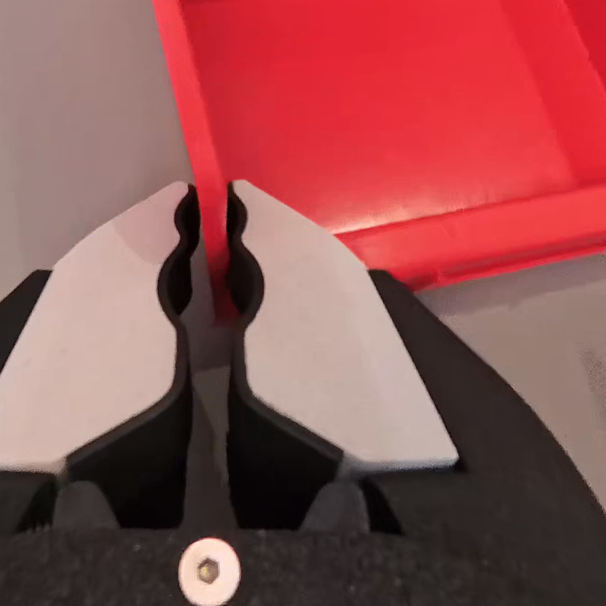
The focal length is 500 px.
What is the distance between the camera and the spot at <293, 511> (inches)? 6.7
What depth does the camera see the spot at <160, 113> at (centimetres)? 18.1
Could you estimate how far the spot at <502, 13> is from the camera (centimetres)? 22.7
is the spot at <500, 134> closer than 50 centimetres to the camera Yep.
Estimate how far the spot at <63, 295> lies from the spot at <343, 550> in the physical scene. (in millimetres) 59
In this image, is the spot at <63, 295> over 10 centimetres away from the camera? Nope.
